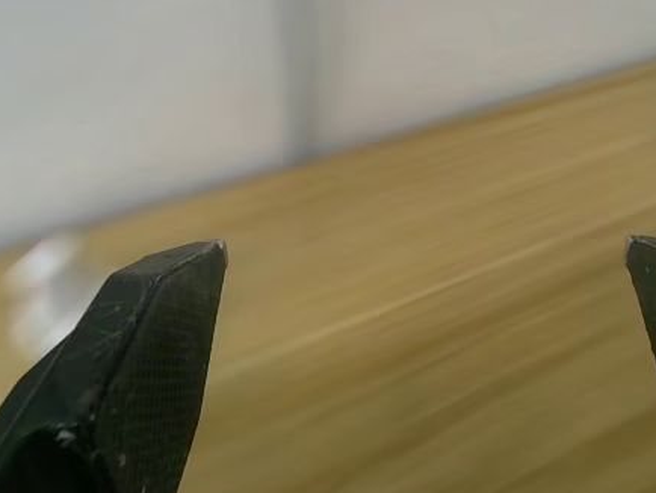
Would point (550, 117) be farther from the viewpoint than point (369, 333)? yes
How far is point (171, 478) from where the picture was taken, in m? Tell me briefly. Roughly 0.079 meters from the viewpoint.
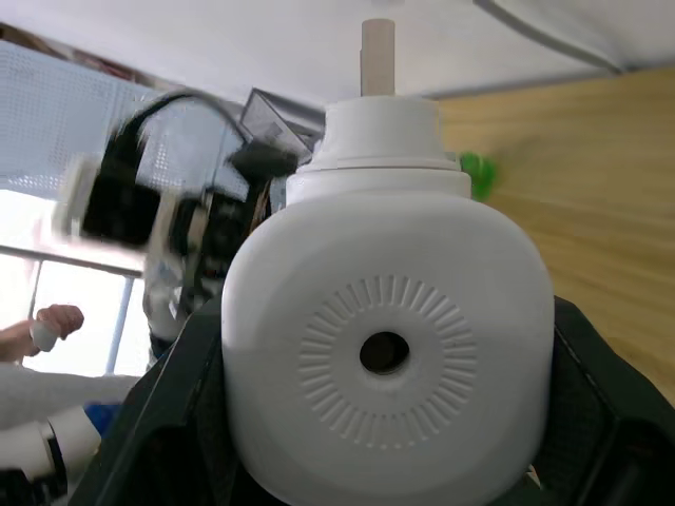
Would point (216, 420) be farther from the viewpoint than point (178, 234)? no
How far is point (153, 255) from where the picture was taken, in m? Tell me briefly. Roughly 0.239 meters from the viewpoint.
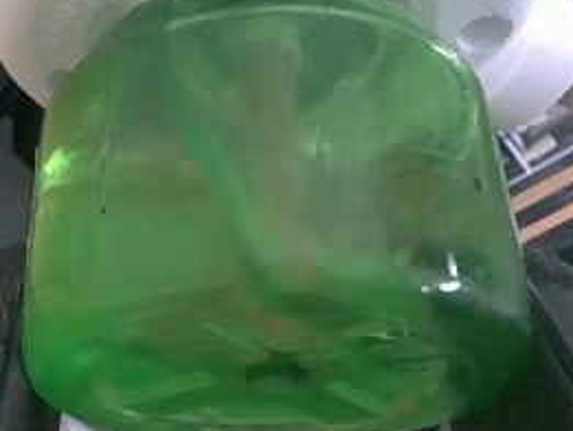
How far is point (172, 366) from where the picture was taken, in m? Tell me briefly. Roughly 0.066 meters from the viewpoint.
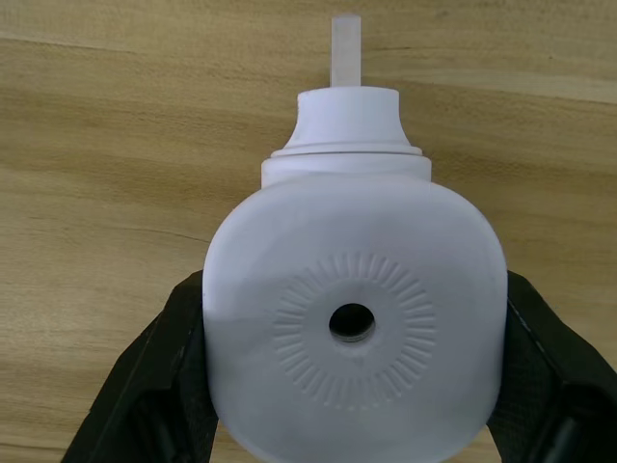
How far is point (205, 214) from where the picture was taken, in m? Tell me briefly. Roughly 0.114 meters from the viewpoint.
